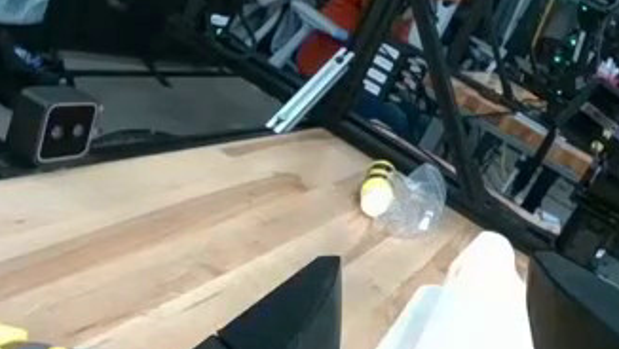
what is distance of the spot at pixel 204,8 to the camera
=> 872 mm
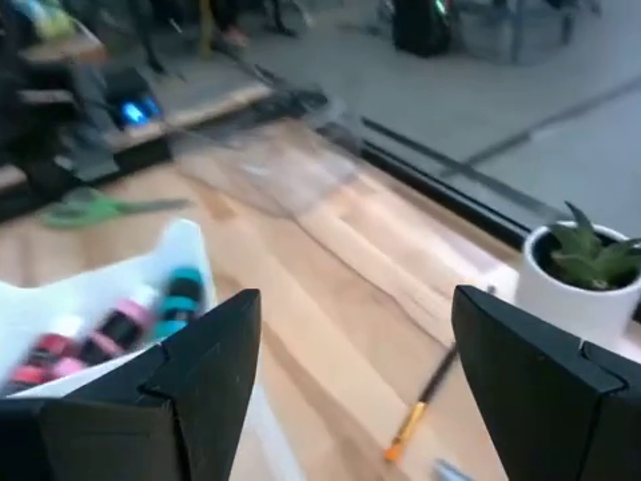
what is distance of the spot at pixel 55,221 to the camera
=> 551 mm
